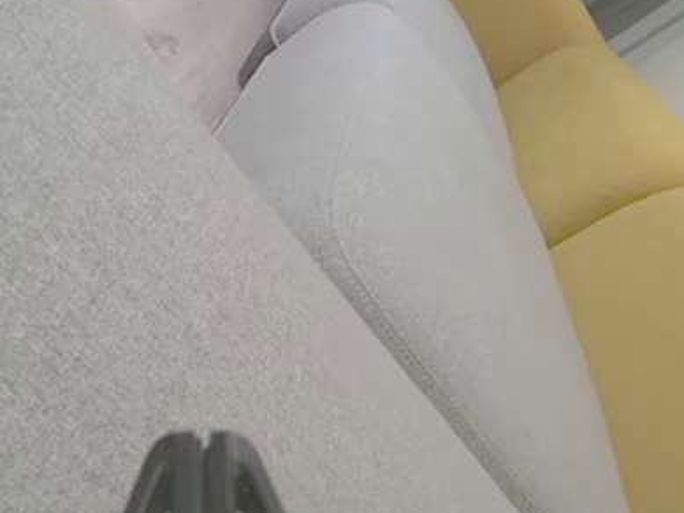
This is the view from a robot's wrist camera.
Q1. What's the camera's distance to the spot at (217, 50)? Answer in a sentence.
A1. Relative to the camera, the spot at (217, 50) sits at a depth of 179.8 centimetres.

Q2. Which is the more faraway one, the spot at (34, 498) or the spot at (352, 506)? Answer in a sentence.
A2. For the spot at (34, 498) versus the spot at (352, 506), the deeper object is the spot at (352, 506).

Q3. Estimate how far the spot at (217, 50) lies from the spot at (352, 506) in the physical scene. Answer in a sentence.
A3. Measured point to point, the spot at (352, 506) and the spot at (217, 50) are 160.5 centimetres apart.

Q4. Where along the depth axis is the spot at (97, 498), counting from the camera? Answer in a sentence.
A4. The camera is separated from the spot at (97, 498) by 19.1 centimetres.

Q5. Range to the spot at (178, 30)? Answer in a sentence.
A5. From the viewpoint of this photo, the spot at (178, 30) is 165.0 centimetres away.

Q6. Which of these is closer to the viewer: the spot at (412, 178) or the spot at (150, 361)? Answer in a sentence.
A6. Of the two, the spot at (412, 178) and the spot at (150, 361), the one nearest the camera is the spot at (150, 361).

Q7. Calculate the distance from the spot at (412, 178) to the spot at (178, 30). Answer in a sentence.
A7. Between the spot at (412, 178) and the spot at (178, 30), the distance is 95.3 centimetres.

